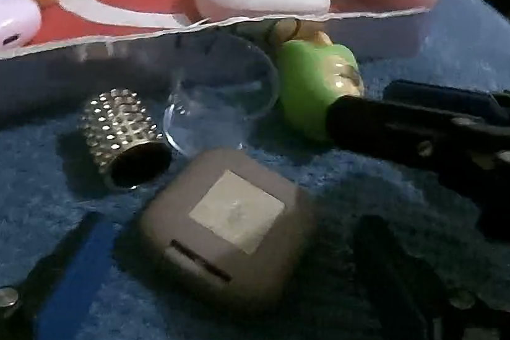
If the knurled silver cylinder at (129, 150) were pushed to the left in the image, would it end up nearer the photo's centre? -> no
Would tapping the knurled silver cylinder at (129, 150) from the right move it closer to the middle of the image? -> no
